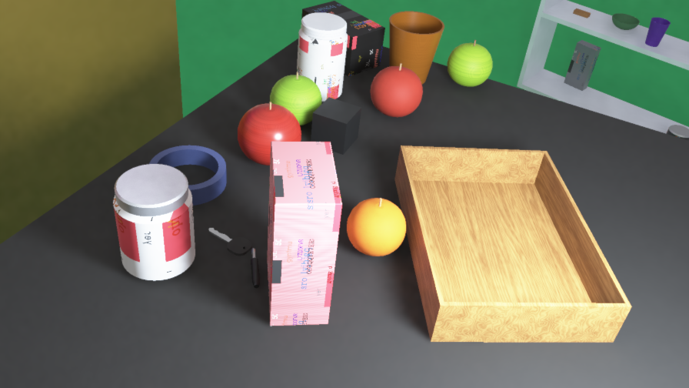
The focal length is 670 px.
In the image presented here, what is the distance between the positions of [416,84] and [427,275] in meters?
0.373

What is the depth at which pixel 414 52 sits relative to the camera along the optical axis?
1.056m

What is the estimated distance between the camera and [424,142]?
0.972 meters

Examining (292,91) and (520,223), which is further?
(292,91)

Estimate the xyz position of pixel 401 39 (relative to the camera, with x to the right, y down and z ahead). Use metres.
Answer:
(0.089, -0.242, 1.049)

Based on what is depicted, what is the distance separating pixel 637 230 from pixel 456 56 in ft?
1.319

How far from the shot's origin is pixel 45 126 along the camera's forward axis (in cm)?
119.2

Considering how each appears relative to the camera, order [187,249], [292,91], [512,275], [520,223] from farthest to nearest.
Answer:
[292,91] > [520,223] > [512,275] > [187,249]

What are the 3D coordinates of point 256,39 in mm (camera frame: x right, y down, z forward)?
(-378, -662, 2872)

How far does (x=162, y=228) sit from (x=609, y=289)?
0.466m

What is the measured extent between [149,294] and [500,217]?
43.5 centimetres

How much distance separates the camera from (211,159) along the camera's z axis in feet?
2.830

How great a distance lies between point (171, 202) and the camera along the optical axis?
2.154 ft

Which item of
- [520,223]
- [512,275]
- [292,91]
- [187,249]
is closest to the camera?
[187,249]

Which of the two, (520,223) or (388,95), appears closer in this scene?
(520,223)

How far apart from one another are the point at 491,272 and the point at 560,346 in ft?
0.374

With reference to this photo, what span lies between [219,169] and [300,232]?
26.8 centimetres

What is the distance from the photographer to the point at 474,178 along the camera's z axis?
898 millimetres

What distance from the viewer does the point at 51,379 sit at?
606 mm

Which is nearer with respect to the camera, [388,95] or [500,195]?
[500,195]

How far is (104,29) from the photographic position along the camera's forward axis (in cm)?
123.7

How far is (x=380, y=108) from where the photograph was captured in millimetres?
995

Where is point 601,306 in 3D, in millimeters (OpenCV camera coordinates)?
(256, 112, 667)
